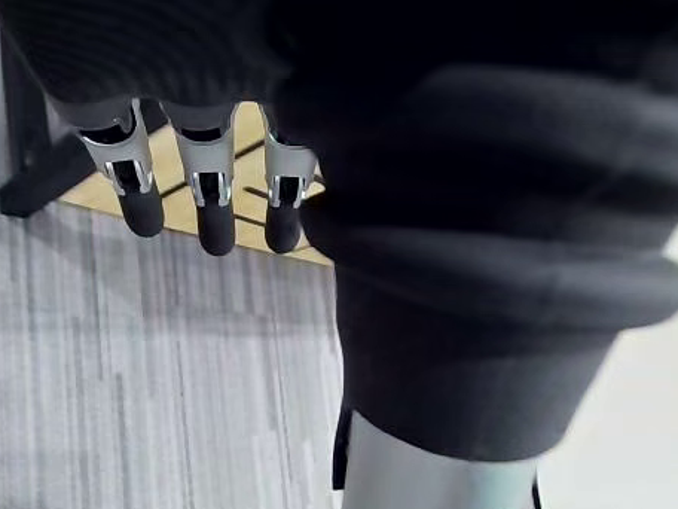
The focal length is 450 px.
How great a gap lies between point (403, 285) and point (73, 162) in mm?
655

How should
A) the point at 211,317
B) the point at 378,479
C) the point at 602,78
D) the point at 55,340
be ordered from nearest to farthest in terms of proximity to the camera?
1. the point at 602,78
2. the point at 378,479
3. the point at 55,340
4. the point at 211,317

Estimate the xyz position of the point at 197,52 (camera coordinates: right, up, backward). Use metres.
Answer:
(-0.023, 0.032, -0.074)

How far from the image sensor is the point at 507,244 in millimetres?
57

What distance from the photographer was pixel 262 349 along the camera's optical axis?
1.005 m

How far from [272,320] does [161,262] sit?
12.64 inches

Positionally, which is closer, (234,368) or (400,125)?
(400,125)

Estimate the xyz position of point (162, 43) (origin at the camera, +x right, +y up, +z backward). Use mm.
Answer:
(-28, 33, -74)

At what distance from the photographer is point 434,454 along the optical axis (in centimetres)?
6.7

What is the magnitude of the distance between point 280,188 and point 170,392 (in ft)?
2.403

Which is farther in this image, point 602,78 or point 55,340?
point 55,340

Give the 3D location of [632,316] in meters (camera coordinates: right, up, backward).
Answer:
(0.037, -0.008, -0.060)

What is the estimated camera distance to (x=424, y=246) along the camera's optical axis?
5.9 centimetres

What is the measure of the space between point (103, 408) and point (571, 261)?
0.775m

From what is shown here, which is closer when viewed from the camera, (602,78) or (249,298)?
(602,78)

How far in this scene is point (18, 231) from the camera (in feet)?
2.086

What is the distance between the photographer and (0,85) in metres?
0.674

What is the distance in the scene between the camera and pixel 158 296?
807mm

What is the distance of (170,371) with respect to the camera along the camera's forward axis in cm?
79.0

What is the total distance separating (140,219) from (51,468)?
0.623m

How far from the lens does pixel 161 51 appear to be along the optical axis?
7.6cm

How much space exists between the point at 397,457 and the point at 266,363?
97.6 cm

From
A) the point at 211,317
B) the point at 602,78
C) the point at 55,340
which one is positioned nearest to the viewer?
the point at 602,78
